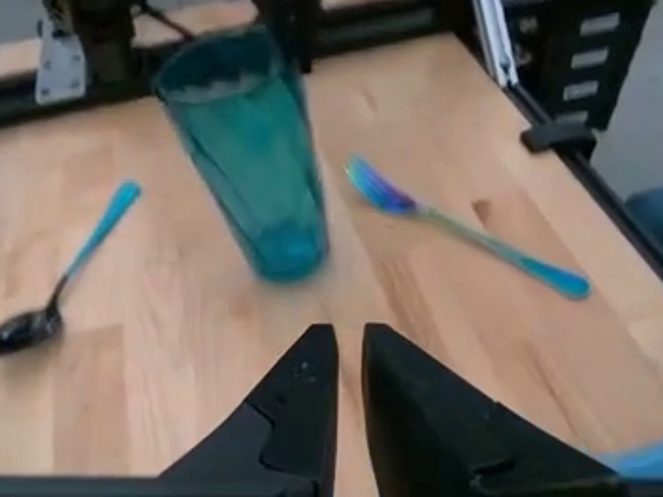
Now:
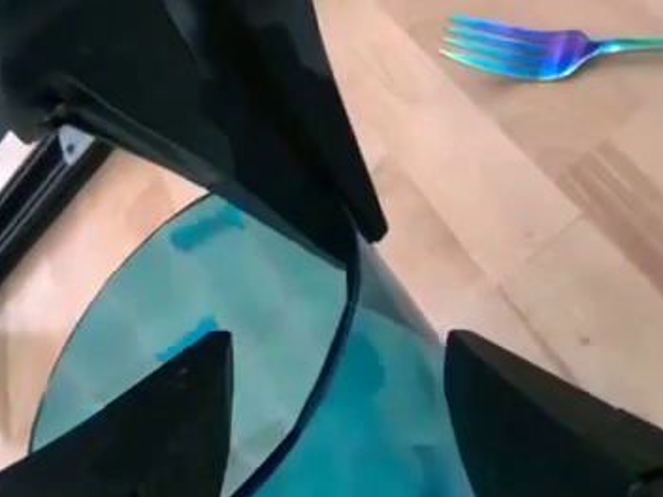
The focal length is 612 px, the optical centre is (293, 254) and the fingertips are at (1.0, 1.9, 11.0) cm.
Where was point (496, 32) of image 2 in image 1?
[373, 175]
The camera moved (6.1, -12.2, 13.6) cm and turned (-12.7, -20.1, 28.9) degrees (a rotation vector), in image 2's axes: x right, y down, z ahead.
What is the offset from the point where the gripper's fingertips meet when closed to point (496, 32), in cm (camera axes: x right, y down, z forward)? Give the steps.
In image 1: (373, 175)
Lens distortion: small
With the camera's turn undone = (373, 175) rotated by (12.7, 20.1, -28.9) degrees = (519, -75)
Shift in y = -75 - 32 = -107 px
Pixels from centre = -75 - 254 = -329 px
Depth = (focal length · move down - pixels from centre · move ahead) / shift = (612 · (-12.2) - (-329) · 13.6) / (-107) = (-7466.4 - (-4474.4)) / (-107) = -2992 / (-107) = 28.0 cm
Right of the camera = (x - centre x) · depth / focal length = (496 - 293) · 28.0 / 612 = 9.3 cm
Down from the camera = (y - centre y) · depth / focal length = (32 - 254) · 28.0 / 612 = -10.2 cm
From the fingertips = (right, down, depth) - fingertips = (9.3, -10.2, 28.0) - (1.0, 1.9, 11.0) = (8.3, -12.1, 17.0) cm
Between the fingers? no
